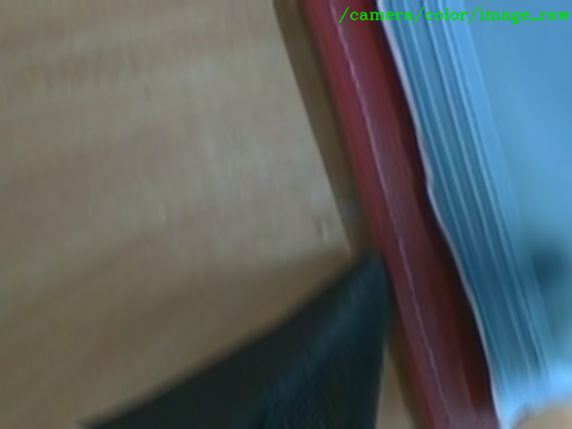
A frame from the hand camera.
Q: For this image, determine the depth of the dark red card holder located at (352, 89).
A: Roughly 14.5 cm.
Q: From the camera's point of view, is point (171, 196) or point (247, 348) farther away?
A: Point (171, 196).
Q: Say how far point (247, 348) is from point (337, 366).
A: Roughly 1.3 cm.
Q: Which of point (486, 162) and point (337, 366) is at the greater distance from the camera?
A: Point (486, 162).
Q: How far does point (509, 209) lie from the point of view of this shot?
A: Roughly 14.7 cm.
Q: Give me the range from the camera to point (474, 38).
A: Roughly 14.2 cm.
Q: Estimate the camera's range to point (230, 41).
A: Roughly 14.5 cm.
